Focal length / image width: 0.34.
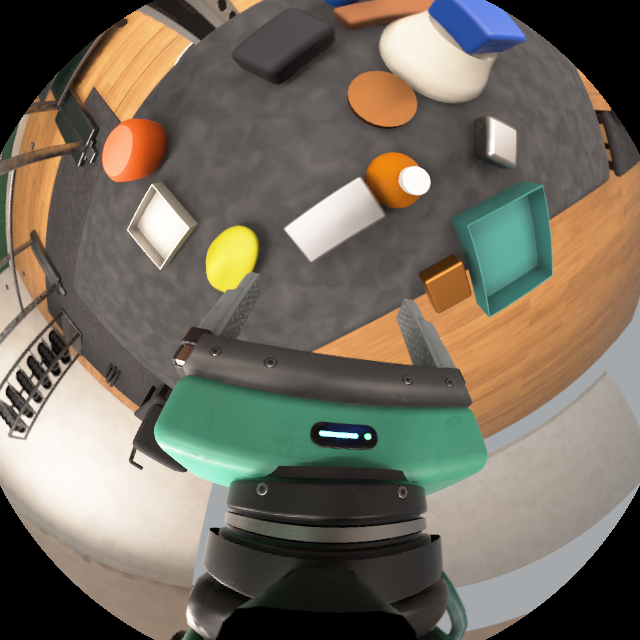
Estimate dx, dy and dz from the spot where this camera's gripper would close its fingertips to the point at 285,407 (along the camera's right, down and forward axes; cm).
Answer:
(-1.9, 4.3, -10.5)

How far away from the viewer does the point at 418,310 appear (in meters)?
0.147

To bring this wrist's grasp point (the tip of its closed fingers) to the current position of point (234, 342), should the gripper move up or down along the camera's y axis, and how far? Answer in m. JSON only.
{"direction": "down", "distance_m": 0.027}

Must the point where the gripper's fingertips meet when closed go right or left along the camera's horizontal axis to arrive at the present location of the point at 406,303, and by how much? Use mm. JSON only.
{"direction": "right", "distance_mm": 56}

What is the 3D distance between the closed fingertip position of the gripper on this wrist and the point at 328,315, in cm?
25.6

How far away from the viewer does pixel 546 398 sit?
2.215 metres

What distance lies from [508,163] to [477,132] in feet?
0.221

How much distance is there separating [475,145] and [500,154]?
4.5 centimetres

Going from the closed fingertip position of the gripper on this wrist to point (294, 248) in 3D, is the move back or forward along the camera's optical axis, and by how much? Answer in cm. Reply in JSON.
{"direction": "forward", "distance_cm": 18.0}

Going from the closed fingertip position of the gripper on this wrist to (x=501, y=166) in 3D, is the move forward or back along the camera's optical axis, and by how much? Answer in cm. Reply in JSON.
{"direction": "forward", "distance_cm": 3.2}

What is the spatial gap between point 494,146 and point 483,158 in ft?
0.103

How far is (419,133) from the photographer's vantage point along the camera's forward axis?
215mm

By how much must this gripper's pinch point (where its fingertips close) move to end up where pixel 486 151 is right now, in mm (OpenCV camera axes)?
(235, -229, 17)

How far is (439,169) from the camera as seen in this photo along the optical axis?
245mm

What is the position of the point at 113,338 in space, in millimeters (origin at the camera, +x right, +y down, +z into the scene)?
(-2304, 206, 1640)

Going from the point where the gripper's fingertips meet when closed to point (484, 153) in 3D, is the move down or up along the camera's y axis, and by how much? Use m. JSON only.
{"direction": "up", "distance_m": 0.229}

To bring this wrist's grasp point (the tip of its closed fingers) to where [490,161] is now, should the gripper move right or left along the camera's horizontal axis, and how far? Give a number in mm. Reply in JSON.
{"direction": "right", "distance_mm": 253}

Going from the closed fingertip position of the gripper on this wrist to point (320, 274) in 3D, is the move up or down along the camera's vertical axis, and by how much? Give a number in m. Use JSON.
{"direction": "up", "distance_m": 0.060}

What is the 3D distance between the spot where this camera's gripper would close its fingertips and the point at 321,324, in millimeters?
271

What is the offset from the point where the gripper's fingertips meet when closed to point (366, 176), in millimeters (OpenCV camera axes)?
(57, -187, 95)
